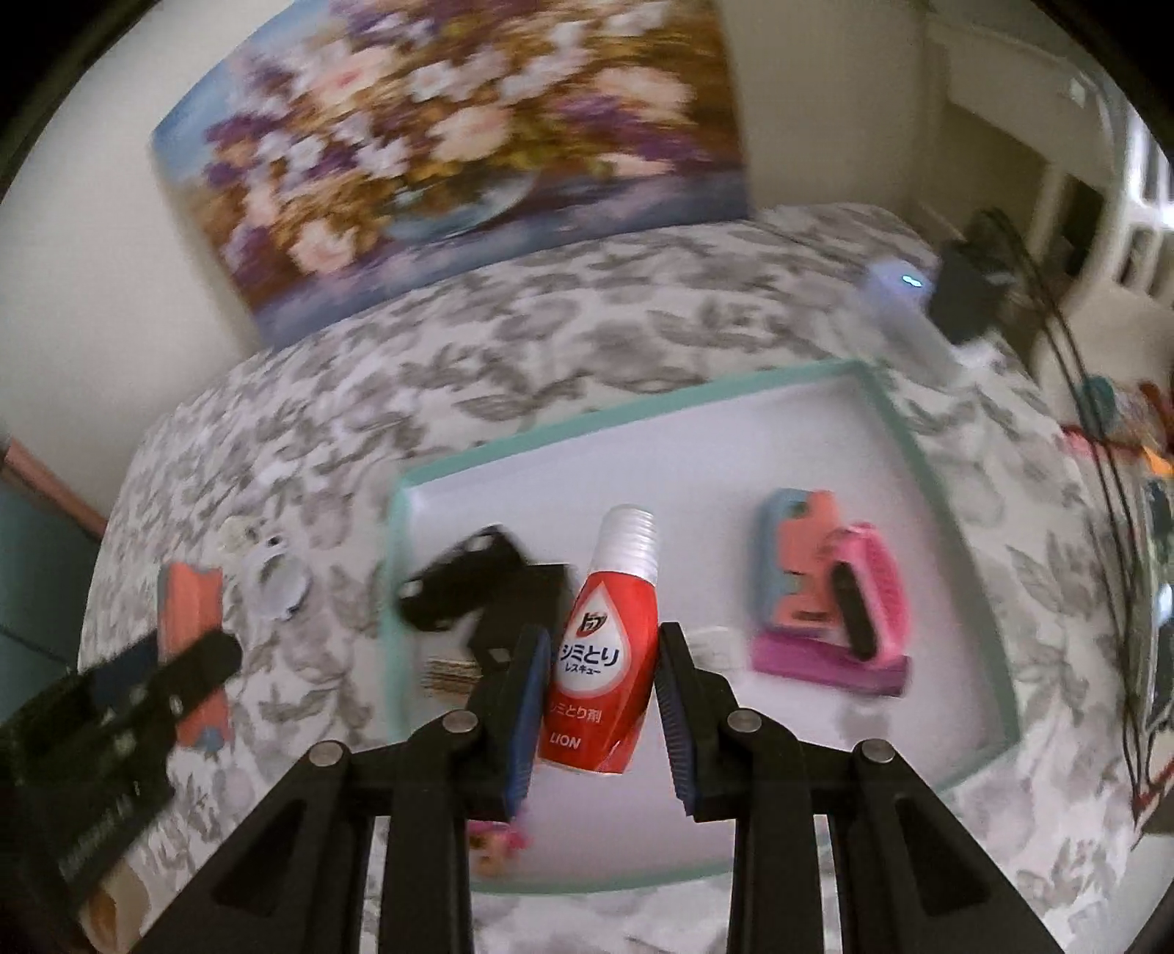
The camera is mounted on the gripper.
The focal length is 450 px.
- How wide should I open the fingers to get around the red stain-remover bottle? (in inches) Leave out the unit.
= 0.9
